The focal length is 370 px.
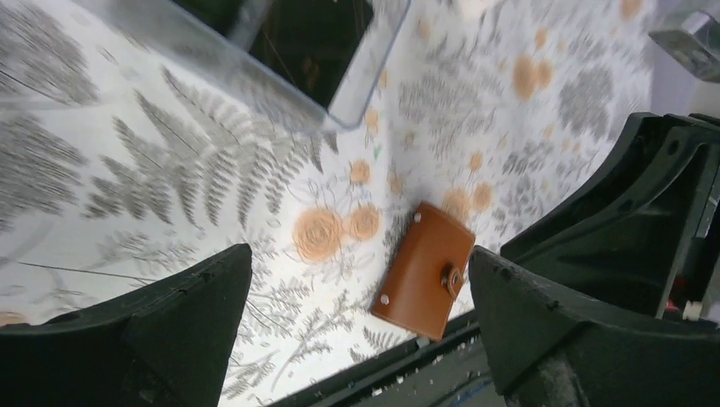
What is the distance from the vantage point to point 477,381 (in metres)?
0.40

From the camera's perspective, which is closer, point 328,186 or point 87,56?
point 87,56

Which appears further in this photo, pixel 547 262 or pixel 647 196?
pixel 547 262

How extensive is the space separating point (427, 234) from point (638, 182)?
0.510ft

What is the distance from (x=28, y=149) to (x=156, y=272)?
85 millimetres

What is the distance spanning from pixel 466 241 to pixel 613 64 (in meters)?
0.39

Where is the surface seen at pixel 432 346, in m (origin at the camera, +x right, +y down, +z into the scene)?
(0.068, 0.134, 0.352)

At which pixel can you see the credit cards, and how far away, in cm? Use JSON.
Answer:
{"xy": [310, 42], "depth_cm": 24.7}

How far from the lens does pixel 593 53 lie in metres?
0.48

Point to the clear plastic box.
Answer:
(357, 102)

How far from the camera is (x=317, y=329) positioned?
0.27m

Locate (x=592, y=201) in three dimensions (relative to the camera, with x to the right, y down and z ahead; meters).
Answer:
(0.141, -0.004, 0.222)

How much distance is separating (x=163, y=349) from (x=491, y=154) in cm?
35.0

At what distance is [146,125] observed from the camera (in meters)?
0.20

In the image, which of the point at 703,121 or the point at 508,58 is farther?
the point at 508,58

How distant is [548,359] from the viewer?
0.08 meters

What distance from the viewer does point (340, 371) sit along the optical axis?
289mm

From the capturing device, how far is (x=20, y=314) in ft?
0.57

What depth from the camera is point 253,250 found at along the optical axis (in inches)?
9.40
